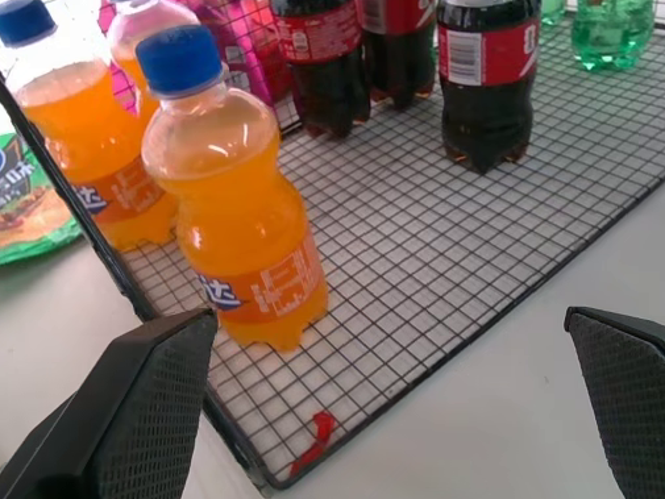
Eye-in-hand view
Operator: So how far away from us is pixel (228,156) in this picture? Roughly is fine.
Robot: 20 cm
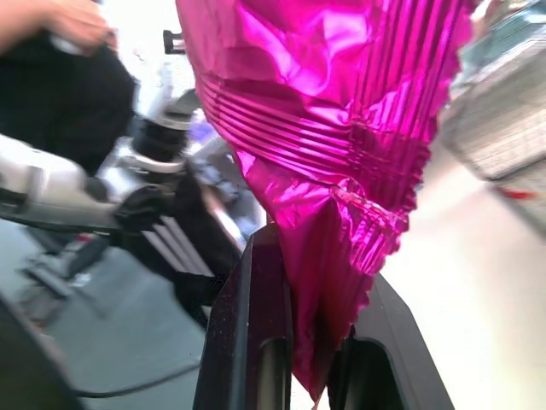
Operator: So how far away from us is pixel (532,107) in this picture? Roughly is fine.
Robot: 37 cm
